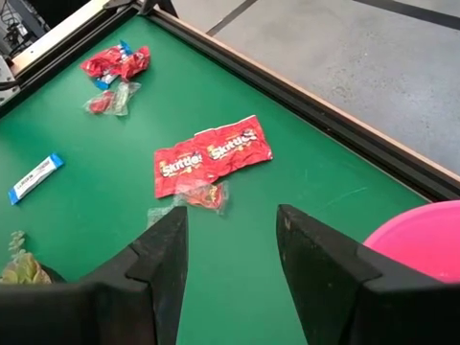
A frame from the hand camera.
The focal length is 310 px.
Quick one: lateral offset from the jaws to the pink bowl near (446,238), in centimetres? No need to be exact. 14cm to the right
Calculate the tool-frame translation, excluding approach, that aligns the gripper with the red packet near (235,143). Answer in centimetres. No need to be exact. 3cm to the right; 5cm down
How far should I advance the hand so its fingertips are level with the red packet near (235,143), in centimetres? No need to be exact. 27cm
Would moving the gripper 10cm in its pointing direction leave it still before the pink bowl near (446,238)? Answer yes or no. no
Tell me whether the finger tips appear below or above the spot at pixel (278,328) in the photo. above
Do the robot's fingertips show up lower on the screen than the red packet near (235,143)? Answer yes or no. yes
